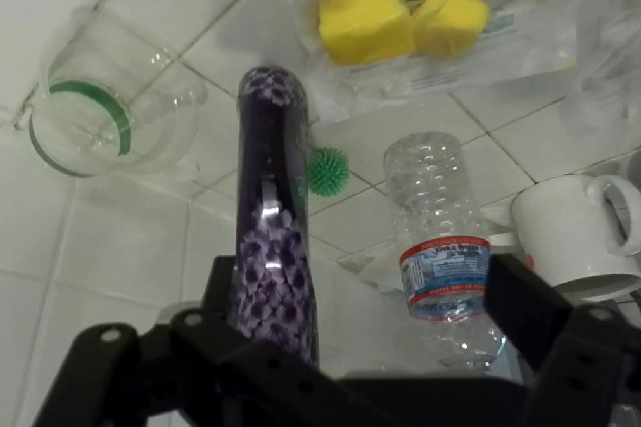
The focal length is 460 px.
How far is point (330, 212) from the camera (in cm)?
47.3
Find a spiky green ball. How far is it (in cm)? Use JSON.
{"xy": [328, 172], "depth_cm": 37.2}
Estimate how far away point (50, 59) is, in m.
0.291
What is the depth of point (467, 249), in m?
0.314
